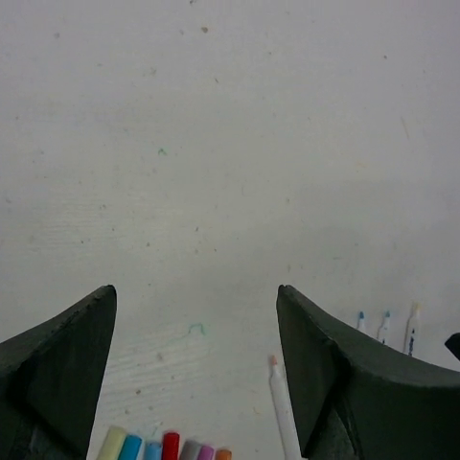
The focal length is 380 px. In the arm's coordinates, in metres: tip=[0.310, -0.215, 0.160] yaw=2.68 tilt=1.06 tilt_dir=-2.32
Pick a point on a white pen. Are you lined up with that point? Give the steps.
White pen: at (413, 326)
Going straight down, the gripper lands at: (118, 290)
Error right in the picture ≈ 0.339 m
Error up in the picture ≈ -0.040 m
Picture right, in the arm's axes = (cos(yaw), sin(yaw)) = (cos(2.68), sin(2.68)) = (-0.895, 0.445)
Picture up, in the arm's axes = (-sin(yaw), cos(yaw)) = (-0.445, -0.895)
Move = error right × picture right + error up × picture up = 0.339 × (-0.895, 0.445) + (-0.040) × (-0.445, -0.895) = (-0.286, 0.187) m
Target = tip + move = (0.310, -0.215) + (-0.286, 0.187) = (0.024, -0.028) m
Distance to move = √((-0.286)² + 0.187²) = 0.342 m
Lined up (within 0.02 m)? 0.342 ≥ 0.02, so no
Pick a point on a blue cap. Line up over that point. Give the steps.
Blue cap: at (132, 446)
Going straight down, the gripper lands at: (118, 290)
Error right in the picture ≈ 0.015 m
Error up in the picture ≈ -0.112 m
Picture right, in the arm's axes = (cos(yaw), sin(yaw)) = (cos(2.68), sin(2.68)) = (-0.895, 0.445)
Picture up, in the arm's axes = (-sin(yaw), cos(yaw)) = (-0.445, -0.895)
Move = error right × picture right + error up × picture up = 0.015 × (-0.895, 0.445) + (-0.112) × (-0.445, -0.895) = (0.036, 0.107) m
Target = tip + move = (0.310, -0.215) + (0.036, 0.107) = (0.346, -0.108) m
Distance to move = √(0.036² + 0.107²) = 0.113 m
Lined up before the move (within 0.02 m)? 0.113 ≥ 0.02, so no
